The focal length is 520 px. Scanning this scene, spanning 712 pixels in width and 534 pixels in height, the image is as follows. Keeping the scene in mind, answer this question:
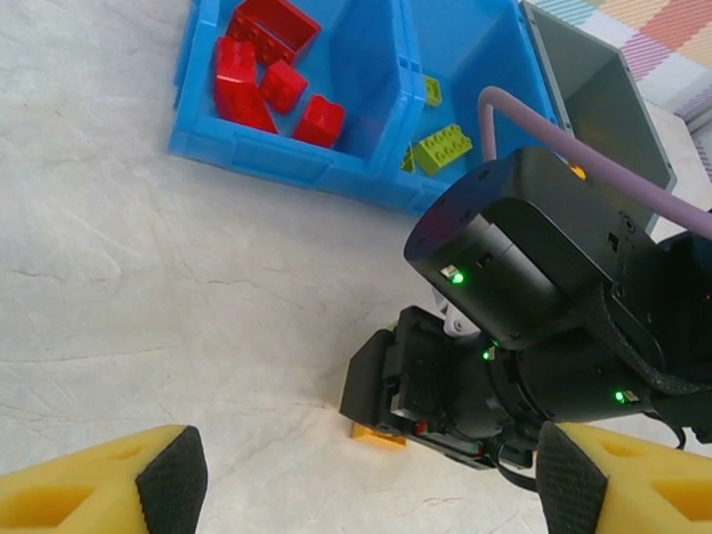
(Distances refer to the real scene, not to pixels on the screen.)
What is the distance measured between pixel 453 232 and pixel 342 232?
0.24m

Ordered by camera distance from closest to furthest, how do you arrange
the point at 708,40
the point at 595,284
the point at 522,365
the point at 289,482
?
the point at 595,284 < the point at 522,365 < the point at 289,482 < the point at 708,40

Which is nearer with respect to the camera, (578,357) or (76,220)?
(578,357)

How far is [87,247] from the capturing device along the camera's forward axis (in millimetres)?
333

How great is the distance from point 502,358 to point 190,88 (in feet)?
0.81

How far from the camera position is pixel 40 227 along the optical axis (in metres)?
0.33

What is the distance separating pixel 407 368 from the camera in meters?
0.28

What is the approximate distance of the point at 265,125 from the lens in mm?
410

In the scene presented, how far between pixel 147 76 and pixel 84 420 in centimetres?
26.4

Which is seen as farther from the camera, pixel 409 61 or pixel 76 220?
pixel 409 61

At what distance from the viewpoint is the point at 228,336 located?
1.146 ft

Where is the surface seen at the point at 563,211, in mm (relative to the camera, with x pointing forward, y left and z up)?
(184, -74, 20)

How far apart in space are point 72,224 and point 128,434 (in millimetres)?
138

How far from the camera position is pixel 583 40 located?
56.2 cm

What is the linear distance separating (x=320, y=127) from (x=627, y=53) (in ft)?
2.05

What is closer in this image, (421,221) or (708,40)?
(421,221)

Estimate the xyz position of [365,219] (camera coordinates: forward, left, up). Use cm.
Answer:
(45.0, -0.8, 4.1)

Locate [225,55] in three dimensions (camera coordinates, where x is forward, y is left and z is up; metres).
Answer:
(0.428, 0.107, 0.175)

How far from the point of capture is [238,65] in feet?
1.41

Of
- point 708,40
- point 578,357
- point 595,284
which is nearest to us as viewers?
point 595,284

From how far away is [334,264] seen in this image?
41.4 cm

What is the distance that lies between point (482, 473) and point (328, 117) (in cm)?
30.1

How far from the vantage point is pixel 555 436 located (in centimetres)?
8.6
